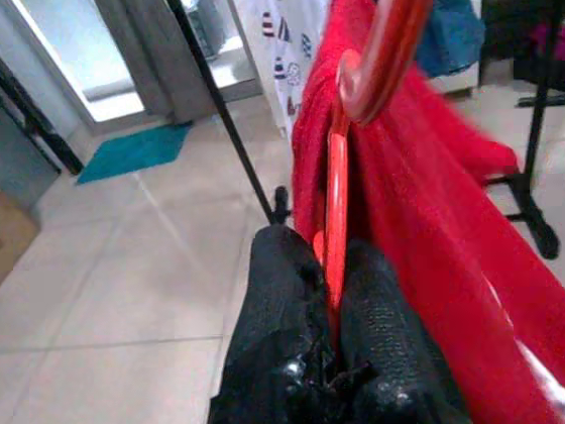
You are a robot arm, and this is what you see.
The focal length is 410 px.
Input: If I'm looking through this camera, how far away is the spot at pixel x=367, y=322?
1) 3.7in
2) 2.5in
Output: 2
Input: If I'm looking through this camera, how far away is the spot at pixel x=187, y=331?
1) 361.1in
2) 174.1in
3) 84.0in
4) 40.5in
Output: 4
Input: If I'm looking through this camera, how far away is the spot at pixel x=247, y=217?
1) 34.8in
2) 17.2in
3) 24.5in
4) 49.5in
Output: 4
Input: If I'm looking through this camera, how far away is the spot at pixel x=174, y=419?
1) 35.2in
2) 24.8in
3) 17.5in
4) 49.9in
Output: 1
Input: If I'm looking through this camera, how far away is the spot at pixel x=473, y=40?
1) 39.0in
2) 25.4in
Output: 2
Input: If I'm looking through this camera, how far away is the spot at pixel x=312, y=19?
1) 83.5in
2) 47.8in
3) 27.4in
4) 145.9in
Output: 3
